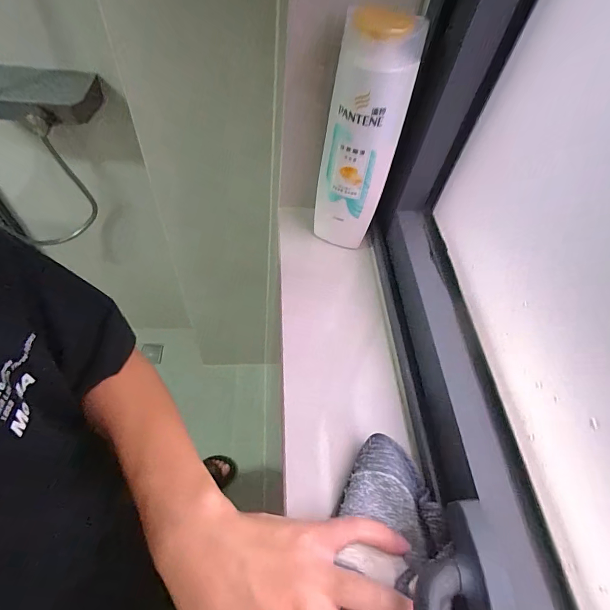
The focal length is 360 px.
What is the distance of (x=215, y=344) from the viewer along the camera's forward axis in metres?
1.441

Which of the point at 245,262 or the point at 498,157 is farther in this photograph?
the point at 245,262

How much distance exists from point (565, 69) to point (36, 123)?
880 millimetres

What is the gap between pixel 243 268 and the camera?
1252 millimetres

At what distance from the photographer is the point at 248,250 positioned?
119.4cm

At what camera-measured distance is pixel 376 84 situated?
26.8cm

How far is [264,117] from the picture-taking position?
2.194ft

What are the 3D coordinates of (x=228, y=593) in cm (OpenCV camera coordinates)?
(-4.5, 16.7, 21.2)

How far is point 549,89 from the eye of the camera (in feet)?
0.862

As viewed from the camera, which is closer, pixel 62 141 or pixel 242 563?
pixel 242 563

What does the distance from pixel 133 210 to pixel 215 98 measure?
1.949ft

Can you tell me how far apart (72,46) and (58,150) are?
26.0 centimetres

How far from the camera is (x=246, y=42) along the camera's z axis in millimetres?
484

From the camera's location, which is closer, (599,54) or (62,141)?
(599,54)

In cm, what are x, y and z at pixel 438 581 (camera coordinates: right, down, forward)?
(7.4, 15.2, 20.3)

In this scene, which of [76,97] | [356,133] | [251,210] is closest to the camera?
[356,133]

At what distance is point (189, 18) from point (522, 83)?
0.431m

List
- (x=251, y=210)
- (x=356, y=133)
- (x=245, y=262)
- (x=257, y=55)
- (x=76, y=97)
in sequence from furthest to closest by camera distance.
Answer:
(x=245, y=262)
(x=251, y=210)
(x=76, y=97)
(x=257, y=55)
(x=356, y=133)

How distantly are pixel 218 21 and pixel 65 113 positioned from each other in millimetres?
494

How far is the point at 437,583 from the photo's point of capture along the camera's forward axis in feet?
0.663

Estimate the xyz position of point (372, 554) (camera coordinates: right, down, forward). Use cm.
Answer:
(4.5, 16.7, 24.6)

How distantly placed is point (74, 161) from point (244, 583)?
1.049 m

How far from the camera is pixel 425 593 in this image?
0.660ft
